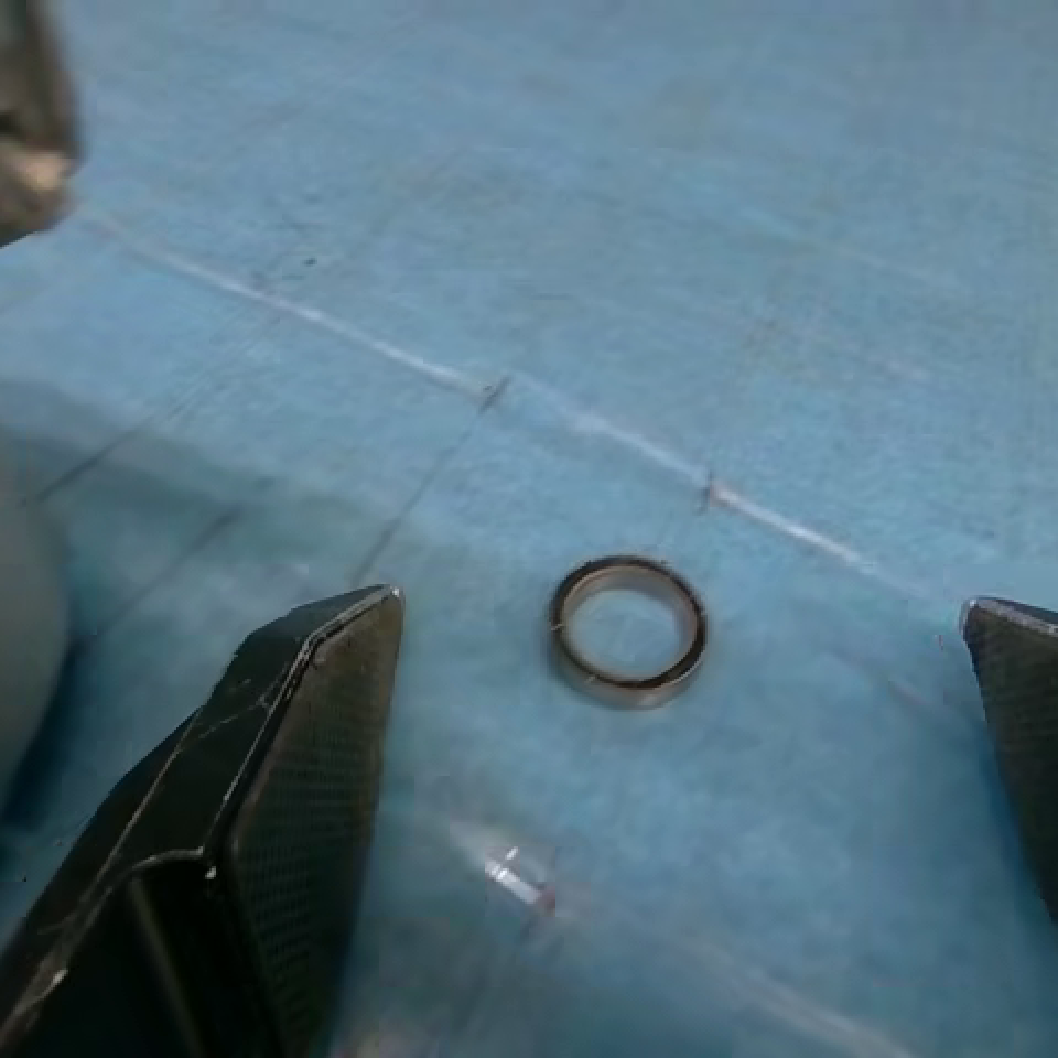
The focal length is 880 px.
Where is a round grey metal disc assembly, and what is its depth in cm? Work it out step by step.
Position in the image: (651, 578)
Endpoints: (552, 632), (706, 632)
Size in the image = 706 - 552 = 154 px
Actual size ~ 1.9 cm
Distance = focal length * actual size / size in the image = 880 * 1.9 / 154 = 10.9 cm
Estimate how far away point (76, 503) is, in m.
0.112
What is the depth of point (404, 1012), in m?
0.079
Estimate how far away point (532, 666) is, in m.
0.103
